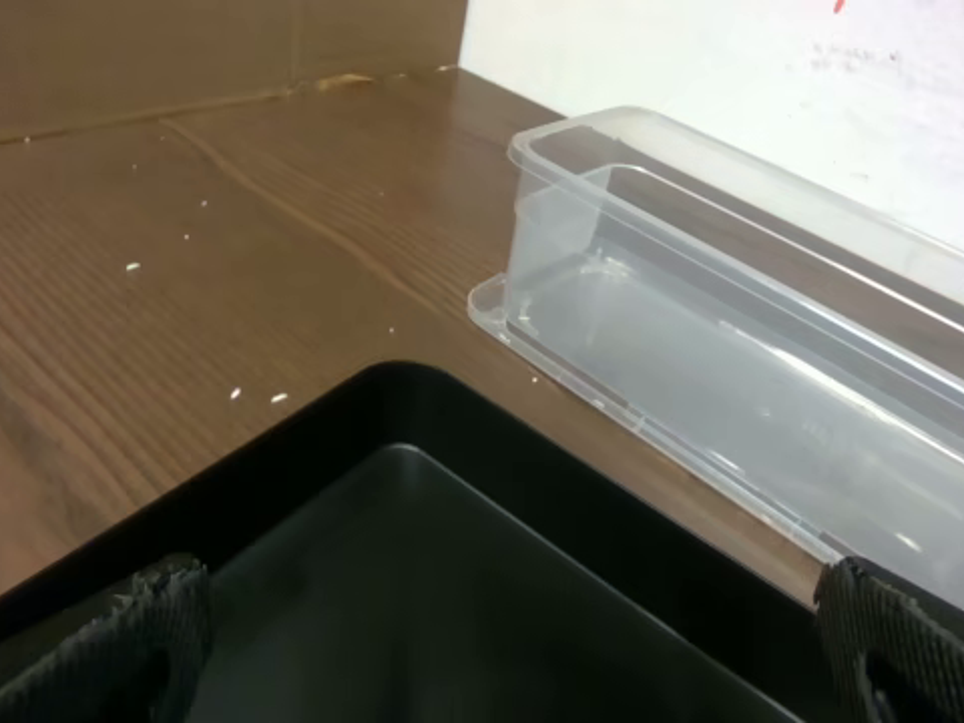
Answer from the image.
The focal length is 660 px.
<question>Report the distance the black tray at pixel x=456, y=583 lies ahead of the fingertips along the gripper's heading. In mm, please.</question>
<answer>108</answer>
<question>How far must I translate sideways so my jaws align with the black tray (mm)? Positive means right.</question>
<answer>-21</answer>
